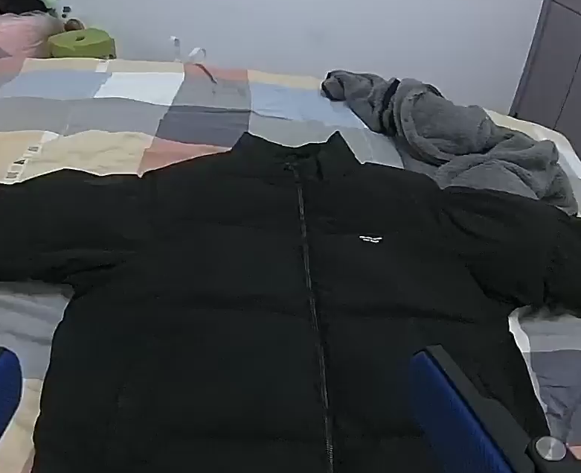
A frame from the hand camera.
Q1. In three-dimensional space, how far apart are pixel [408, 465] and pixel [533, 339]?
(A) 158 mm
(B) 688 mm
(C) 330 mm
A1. C

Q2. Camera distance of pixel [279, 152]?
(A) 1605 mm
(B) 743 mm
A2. B

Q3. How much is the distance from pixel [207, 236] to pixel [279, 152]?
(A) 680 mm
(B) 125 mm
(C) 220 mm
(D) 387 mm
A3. C

